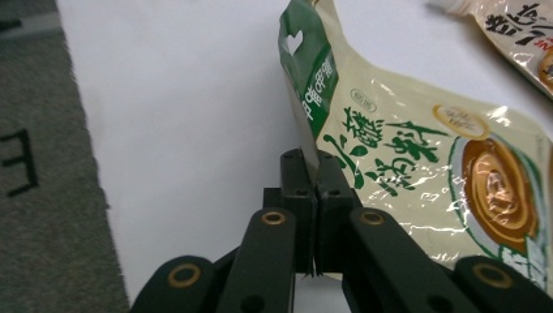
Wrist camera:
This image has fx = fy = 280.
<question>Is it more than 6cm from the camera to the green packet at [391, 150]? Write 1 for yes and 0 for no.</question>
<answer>1</answer>
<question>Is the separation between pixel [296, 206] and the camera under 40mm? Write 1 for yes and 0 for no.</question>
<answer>0</answer>
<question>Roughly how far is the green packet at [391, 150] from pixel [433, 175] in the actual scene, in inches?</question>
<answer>About 0.9in</answer>
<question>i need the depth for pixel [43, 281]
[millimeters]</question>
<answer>About 662mm</answer>
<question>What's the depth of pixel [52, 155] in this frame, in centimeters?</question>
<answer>About 78.7cm</answer>
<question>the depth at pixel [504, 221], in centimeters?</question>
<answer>About 13.1cm</answer>
